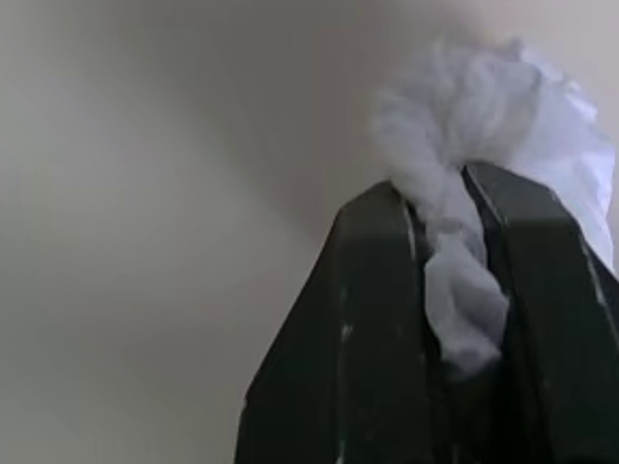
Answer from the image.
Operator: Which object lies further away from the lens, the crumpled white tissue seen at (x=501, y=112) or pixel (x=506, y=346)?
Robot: the crumpled white tissue seen at (x=501, y=112)
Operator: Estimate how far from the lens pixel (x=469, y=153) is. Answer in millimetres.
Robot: ~100 millimetres
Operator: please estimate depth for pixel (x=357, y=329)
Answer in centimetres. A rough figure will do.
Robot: ~6 centimetres
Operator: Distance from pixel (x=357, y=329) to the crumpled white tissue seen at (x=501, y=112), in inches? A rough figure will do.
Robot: ~2 inches
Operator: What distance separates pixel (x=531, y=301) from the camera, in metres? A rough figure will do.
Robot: ~0.07 metres
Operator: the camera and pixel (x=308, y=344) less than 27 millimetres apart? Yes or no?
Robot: no
